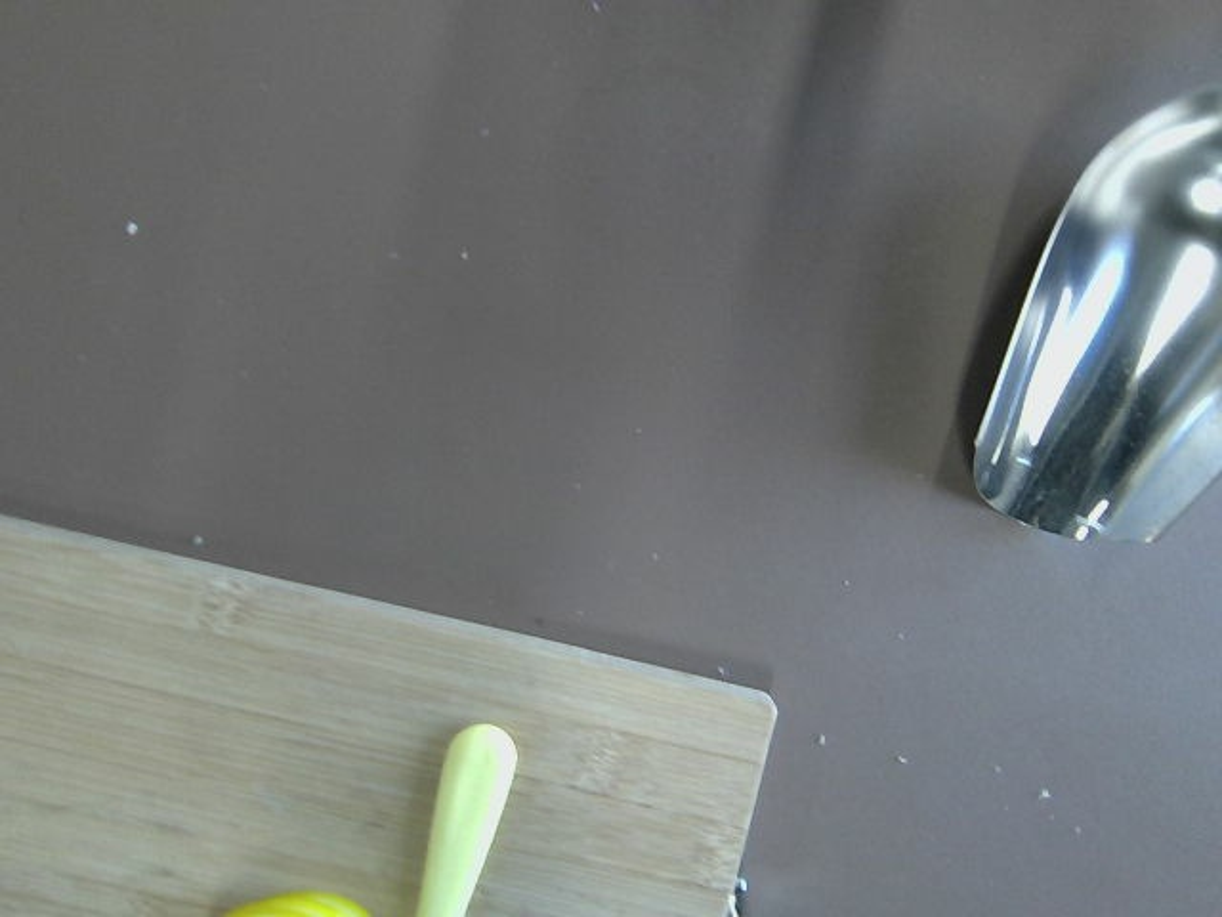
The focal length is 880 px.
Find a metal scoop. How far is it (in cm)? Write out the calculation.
Position in the image: (1100, 428)
Endpoints: (1097, 157), (1097, 533)
Span in the image = 533 - 157 = 376 px
True span ≈ 12.0 cm
Distance from the camera = focal length · true span / span in the image = 880 · 12.0 / 376 = 28.1 cm
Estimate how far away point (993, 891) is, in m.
0.311
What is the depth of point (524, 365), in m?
0.306
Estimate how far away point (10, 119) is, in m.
0.302
